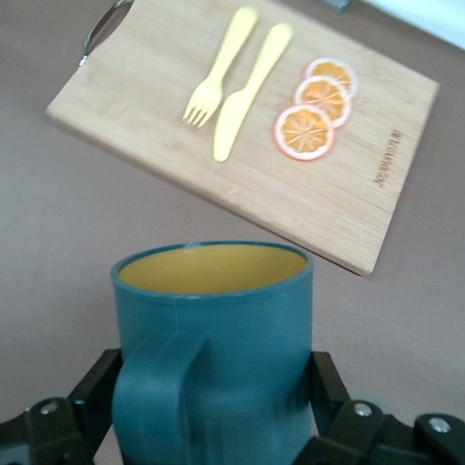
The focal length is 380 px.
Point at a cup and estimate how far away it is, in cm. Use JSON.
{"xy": [214, 315], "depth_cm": 11.5}
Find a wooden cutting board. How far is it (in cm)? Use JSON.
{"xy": [330, 203], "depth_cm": 34.8}
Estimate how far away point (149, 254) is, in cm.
17.9
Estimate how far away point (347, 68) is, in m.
0.392
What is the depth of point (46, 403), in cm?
11.0
